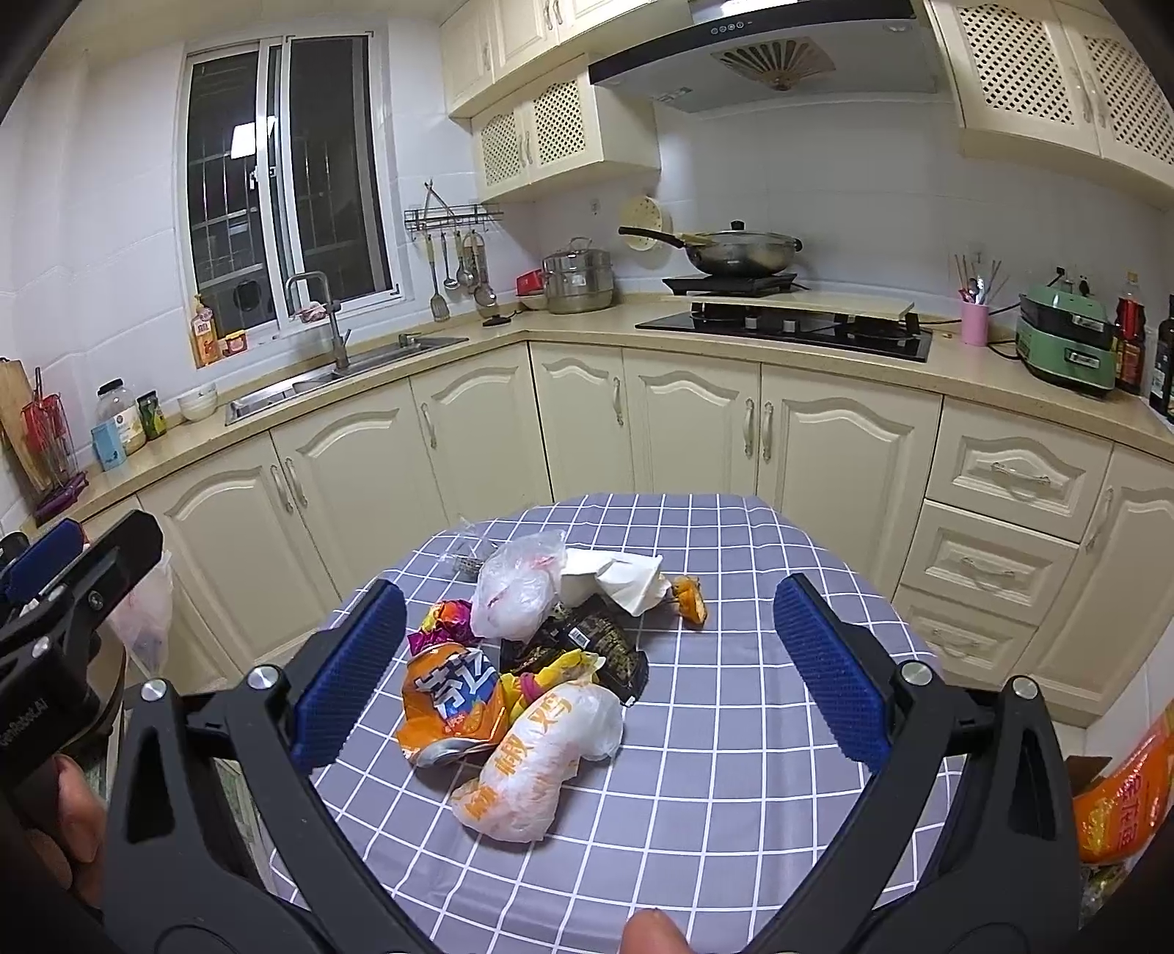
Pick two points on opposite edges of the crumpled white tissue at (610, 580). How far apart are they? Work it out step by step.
True size ≈ 8.8 cm
Edges: (561, 574), (668, 589)
Apparent size = √((668 - 561)² + (589 - 574)²) = 108 px
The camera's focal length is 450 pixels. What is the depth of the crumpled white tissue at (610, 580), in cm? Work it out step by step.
Distance from the camera = focal length · true size / apparent size = 450 · 8.8 / 108 = 36.7 cm
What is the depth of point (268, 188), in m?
1.200
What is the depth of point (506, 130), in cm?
150.4
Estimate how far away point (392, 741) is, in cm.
27.0
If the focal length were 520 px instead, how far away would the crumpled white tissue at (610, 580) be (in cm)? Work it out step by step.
Distance from the camera = focal length · true size / apparent size = 520 · 8.8 / 108 = 42.4 cm
